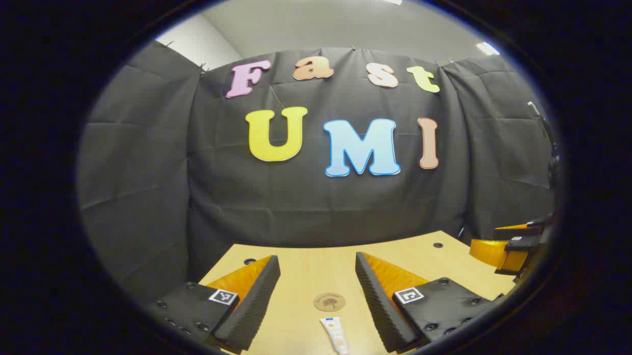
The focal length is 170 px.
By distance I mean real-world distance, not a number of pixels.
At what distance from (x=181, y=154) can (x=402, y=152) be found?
132.5 cm

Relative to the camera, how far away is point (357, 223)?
751mm

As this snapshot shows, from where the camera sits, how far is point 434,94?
76.1 centimetres

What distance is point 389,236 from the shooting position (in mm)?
743

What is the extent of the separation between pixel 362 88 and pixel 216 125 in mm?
909

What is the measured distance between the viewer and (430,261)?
49.8 centimetres

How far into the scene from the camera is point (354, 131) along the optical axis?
2.526 feet

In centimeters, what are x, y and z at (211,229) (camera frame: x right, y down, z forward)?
(-61.9, 34.7, 76.9)

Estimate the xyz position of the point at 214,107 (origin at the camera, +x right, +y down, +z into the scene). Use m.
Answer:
(-0.669, -0.530, 0.817)

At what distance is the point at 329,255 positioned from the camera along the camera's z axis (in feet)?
2.283

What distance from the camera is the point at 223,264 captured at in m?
0.545

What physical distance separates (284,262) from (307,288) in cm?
21.2

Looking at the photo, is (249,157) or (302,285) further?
(249,157)

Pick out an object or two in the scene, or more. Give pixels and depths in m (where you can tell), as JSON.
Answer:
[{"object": "round coaster", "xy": [328, 302], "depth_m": 0.375}, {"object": "toothpaste", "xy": [335, 334]}]

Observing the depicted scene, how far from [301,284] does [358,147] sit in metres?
0.733

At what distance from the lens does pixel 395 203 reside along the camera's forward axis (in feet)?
2.461

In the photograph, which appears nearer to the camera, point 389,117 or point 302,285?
point 302,285
